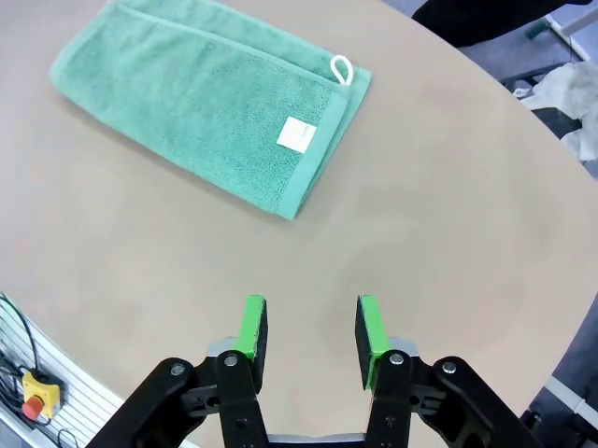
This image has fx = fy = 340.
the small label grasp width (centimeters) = 3
